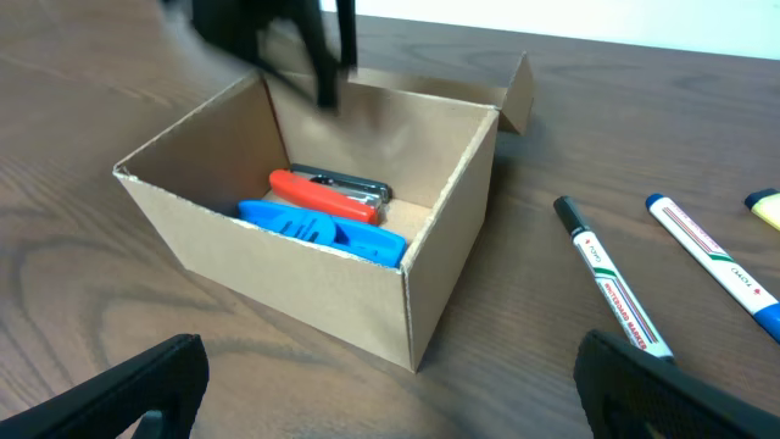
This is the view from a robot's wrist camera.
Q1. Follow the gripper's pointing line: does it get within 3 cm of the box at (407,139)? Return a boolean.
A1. true

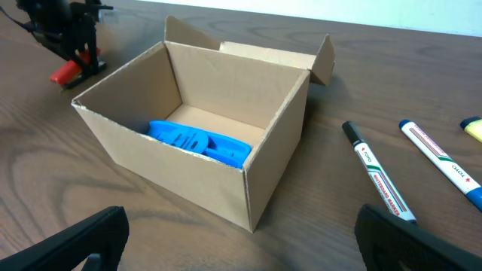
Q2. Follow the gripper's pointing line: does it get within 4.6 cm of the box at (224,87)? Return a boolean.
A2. true

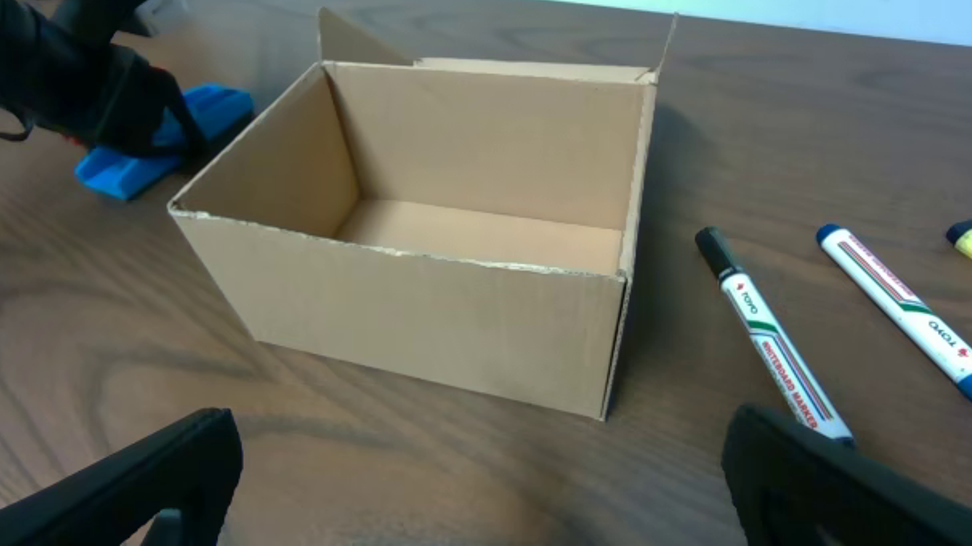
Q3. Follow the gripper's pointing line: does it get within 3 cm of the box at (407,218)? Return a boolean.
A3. false

